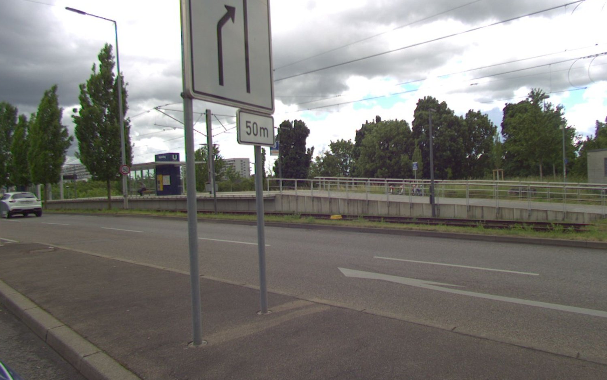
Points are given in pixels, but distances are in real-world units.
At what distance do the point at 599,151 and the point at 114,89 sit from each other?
112 feet

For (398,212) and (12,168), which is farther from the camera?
(12,168)

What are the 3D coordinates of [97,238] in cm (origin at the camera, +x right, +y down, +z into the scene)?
(-634, 145, 1302)

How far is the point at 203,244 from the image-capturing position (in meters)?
10.8

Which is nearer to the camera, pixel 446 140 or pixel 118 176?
pixel 118 176

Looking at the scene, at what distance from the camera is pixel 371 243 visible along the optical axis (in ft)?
32.2

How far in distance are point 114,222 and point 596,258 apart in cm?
1873

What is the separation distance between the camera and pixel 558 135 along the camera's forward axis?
97.3ft

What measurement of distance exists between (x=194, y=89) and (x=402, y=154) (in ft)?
137

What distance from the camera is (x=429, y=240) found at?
10.0 meters

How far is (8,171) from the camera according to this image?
3657cm

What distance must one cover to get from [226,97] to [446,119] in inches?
1692

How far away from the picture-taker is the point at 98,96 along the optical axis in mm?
26163

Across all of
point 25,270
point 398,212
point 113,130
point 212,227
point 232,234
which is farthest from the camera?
point 113,130

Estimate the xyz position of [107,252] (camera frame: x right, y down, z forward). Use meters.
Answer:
(-4.71, 1.46, 10.15)

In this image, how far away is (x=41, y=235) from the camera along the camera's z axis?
47.2 ft

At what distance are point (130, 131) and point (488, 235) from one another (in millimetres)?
24971

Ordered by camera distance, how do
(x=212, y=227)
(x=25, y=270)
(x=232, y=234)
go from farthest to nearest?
(x=212, y=227) → (x=232, y=234) → (x=25, y=270)

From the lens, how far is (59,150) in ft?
113

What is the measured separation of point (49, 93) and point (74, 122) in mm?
11028

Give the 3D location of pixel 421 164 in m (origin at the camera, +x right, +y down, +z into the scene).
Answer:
(11.37, -2.39, 37.88)

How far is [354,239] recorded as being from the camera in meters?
10.7
